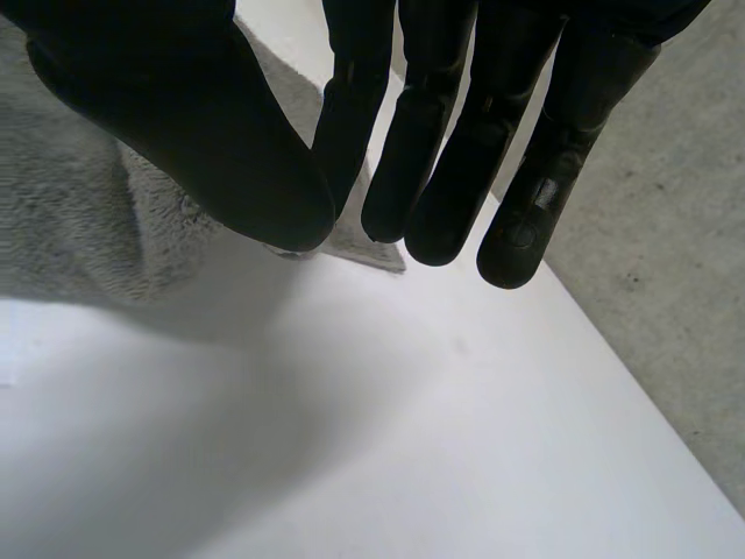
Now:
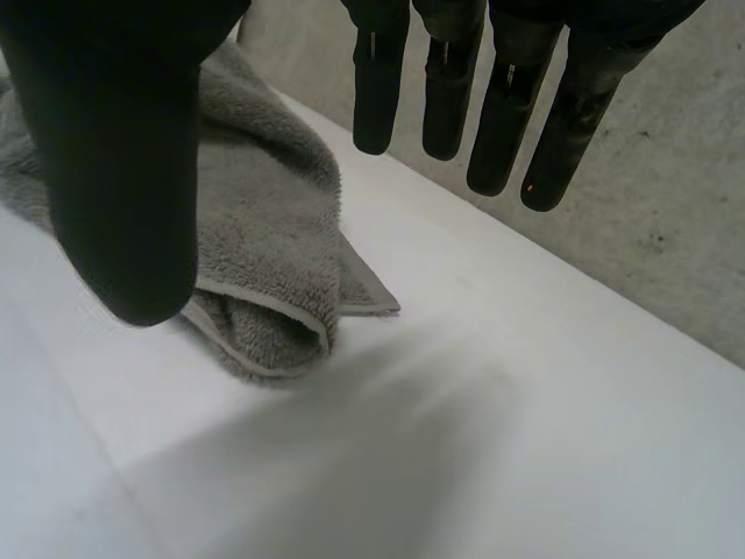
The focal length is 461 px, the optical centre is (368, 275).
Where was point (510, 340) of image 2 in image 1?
[478, 321]
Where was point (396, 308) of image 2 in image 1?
[402, 268]
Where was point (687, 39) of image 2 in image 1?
[728, 118]
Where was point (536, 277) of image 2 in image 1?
hidden
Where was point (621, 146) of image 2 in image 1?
[636, 190]
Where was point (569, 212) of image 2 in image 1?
[572, 232]
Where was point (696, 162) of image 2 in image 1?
[690, 227]
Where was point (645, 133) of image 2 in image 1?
[661, 186]
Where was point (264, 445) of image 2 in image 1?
[287, 336]
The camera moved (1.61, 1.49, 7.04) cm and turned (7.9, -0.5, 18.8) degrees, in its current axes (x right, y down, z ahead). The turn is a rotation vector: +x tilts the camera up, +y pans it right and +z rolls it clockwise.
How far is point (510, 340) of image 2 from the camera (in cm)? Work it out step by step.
Same point in image 1: (478, 321)
Lens distortion: small
Corrected for the turn = (478, 321) rotated by (-7.9, 0.5, -18.8) degrees = (504, 346)
Disparity in x = 504 − 510 = -6 px, too small to triangulate
Depth by eye ≈ 32.0 cm
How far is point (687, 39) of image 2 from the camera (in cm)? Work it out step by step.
Same point in image 1: (728, 118)
Lens distortion: small
Corrected for the turn = (728, 118) rotated by (-7.9, 0.5, -18.8) degrees = (659, 83)
Disparity in y = 83 − 39 = 44 px
Pixels from centre = 83 − 275 = -192 px
Depth = (focal length × move down − pixels from centre × move ahead) / disparity = (461 × 1.49 − (-192) × 7.04) / 44 = (686.89 − (-1351.68)) / 44 = 2038.57 / 44 = 46.3 cm
